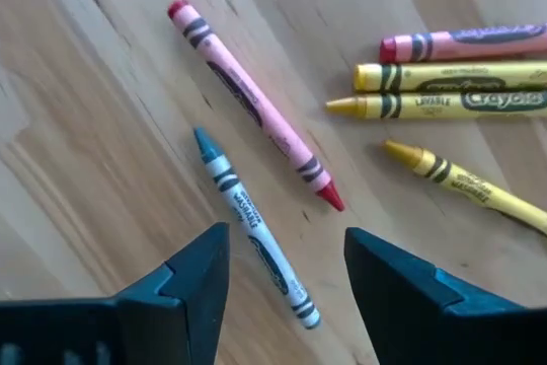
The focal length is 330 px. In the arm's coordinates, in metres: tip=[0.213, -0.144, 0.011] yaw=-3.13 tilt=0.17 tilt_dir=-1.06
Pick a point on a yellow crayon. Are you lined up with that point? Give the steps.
Yellow crayon: pixel (502, 75)
Spot straight below the gripper: (295, 219)
Gap right in the picture ≈ 0.070 m
Gap up in the picture ≈ 0.054 m
Picture right, in the arm's axes = (cos(yaw), sin(yaw)) = (cos(-3.13), sin(-3.13)) = (-1.000, -0.012)
Picture up, in the arm's axes = (-sin(yaw), cos(yaw)) = (0.012, -1.000)
Move = gap right × picture right + gap up × picture up = 0.070 × (-1.000, -0.012) + 0.054 × (0.012, -1.000) = (-0.069, -0.055) m
New position = tip + move = (0.213, -0.144) + (-0.069, -0.055) = (0.144, -0.199) m
Length of the move = √((-0.069)² + (-0.055)²) = 0.088 m
Lined up (within 0.02 m)? 0.088 ≥ 0.02, so no
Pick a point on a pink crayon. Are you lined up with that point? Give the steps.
Pink crayon: pixel (495, 41)
Spot straight below the gripper: (295, 219)
Gap right in the picture ≈ 0.066 m
Gap up in the picture ≈ 0.065 m
Picture right, in the arm's axes = (cos(yaw), sin(yaw)) = (cos(-3.13), sin(-3.13)) = (-1.000, -0.012)
Picture up, in the arm's axes = (-sin(yaw), cos(yaw)) = (0.012, -1.000)
Move = gap right × picture right + gap up × picture up = 0.066 × (-1.000, -0.012) + 0.065 × (0.012, -1.000) = (-0.065, -0.066) m
New position = tip + move = (0.213, -0.144) + (-0.065, -0.066) = (0.148, -0.210) m
Length of the move = √((-0.065)² + (-0.066)²) = 0.093 m
Lined up (within 0.02 m)? 0.093 ≥ 0.02, so no
